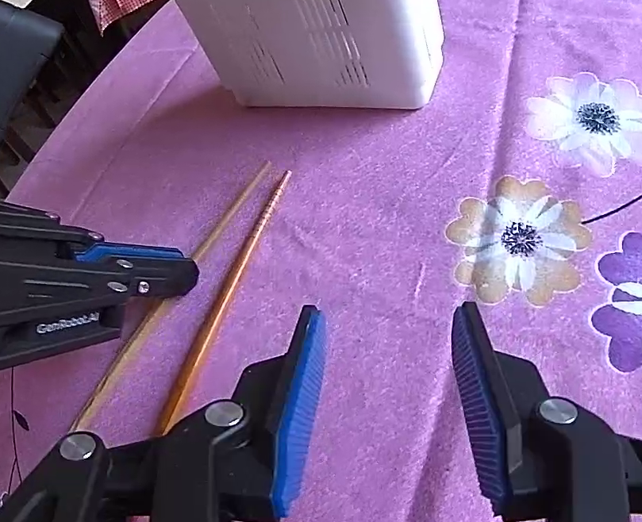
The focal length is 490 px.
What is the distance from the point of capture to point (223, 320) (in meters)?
0.225

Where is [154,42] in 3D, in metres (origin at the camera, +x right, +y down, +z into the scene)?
(-0.169, -0.207, 0.426)

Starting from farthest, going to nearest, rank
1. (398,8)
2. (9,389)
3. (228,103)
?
(228,103), (9,389), (398,8)

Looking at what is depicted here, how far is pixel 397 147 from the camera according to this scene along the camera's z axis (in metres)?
0.244

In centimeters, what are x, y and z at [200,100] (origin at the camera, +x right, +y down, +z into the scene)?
(-8.9, -11.3, 33.2)

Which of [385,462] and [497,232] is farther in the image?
[497,232]

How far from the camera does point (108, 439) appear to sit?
21.1cm

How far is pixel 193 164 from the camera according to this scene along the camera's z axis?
294 mm

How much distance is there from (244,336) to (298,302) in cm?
2.9

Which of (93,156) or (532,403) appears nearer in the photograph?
(532,403)

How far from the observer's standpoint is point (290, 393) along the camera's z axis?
94 mm

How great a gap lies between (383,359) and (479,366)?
0.318 ft

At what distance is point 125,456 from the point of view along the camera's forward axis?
0.260ft

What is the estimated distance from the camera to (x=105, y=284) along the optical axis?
16.1 cm

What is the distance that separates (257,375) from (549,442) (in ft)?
0.194

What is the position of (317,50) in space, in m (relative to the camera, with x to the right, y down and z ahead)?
(-0.003, -0.109, 0.238)

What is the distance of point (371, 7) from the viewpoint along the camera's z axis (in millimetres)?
201

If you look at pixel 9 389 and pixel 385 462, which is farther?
pixel 9 389

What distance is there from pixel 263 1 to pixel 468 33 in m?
0.138

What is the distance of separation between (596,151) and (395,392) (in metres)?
0.145

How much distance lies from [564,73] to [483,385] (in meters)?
0.218

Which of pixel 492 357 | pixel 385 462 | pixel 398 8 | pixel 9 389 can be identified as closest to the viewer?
pixel 492 357

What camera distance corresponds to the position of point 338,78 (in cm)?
25.1
